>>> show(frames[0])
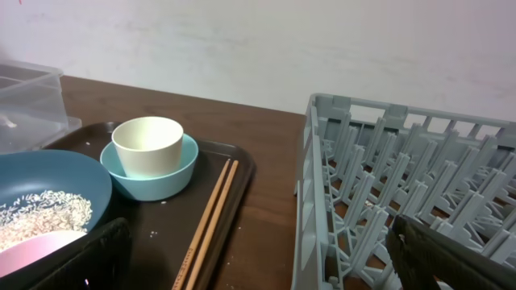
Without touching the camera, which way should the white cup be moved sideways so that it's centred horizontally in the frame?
Right
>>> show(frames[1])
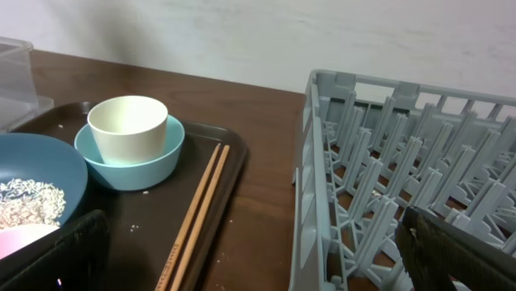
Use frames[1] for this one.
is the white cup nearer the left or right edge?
Left
